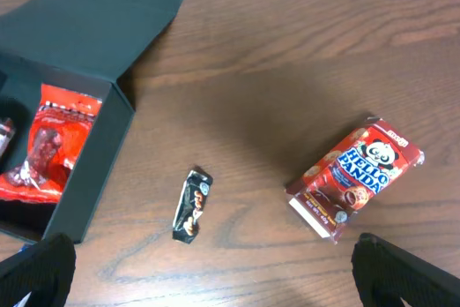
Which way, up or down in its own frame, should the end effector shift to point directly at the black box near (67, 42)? Up.
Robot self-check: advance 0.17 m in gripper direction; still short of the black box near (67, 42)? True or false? True.
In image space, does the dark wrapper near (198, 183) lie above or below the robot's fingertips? Above.
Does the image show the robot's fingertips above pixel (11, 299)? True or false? True.
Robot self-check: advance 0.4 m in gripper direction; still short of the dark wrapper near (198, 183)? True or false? False.
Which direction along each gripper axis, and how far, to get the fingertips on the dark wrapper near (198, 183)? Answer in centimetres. 1.8 cm to the left, 10.5 cm down, 22.3 cm forward.
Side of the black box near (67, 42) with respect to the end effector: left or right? Left.
